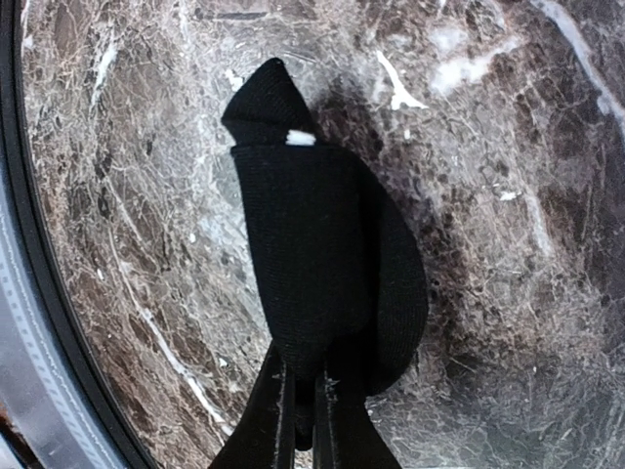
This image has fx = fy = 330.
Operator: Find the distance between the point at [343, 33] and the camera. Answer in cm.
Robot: around 8.2 centimeters
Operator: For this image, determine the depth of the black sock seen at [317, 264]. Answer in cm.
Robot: around 7.4 centimeters
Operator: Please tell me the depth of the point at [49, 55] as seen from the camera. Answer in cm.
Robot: around 14.2 centimeters
